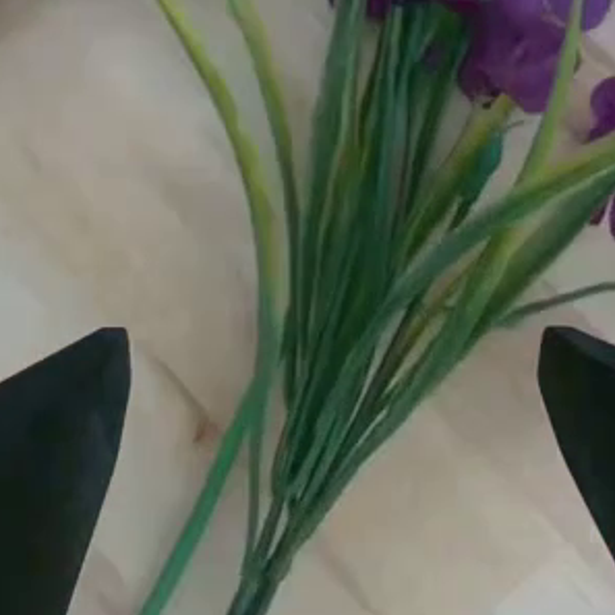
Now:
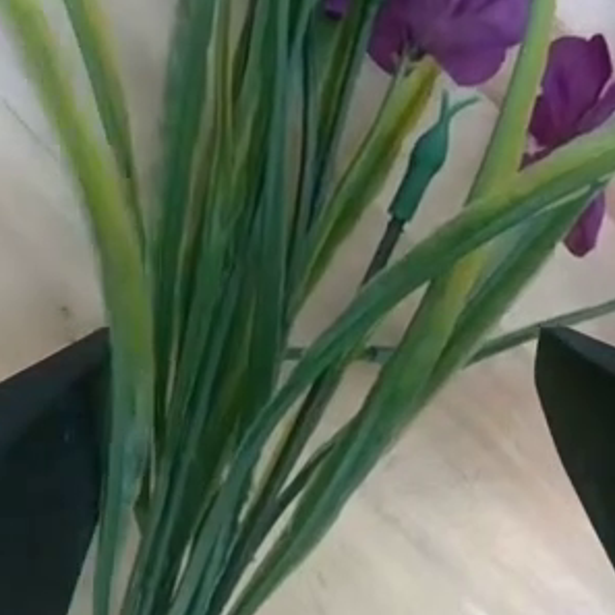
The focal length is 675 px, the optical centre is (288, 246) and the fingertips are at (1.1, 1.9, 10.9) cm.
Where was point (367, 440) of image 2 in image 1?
[425, 378]
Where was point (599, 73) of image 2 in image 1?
out of view
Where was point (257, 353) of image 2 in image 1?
[368, 295]
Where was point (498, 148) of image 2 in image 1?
[537, 152]
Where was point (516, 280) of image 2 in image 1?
[550, 251]
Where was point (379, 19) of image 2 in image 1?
[462, 69]
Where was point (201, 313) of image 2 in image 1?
[333, 264]
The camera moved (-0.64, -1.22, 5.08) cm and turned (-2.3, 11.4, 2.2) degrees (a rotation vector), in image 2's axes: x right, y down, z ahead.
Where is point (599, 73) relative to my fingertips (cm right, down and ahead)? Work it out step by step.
Match in image 1: out of view, so can't triangulate
Estimated depth ≈ 12.6 cm
Right of the camera = (x - centre x) · depth / focal length = (599 - 288) · 12.6 / 675 = 5.8 cm
Down from the camera = (y - centre y) · depth / focal length = (73 - 246) · 12.6 / 675 = -3.2 cm
Offset = (right, down, depth) - fingertips = (5.8, -3.2, 12.6) - (1.1, 1.9, 10.9) = (4.7, -5.1, 1.7) cm
Is that point where the fingertips would close? no
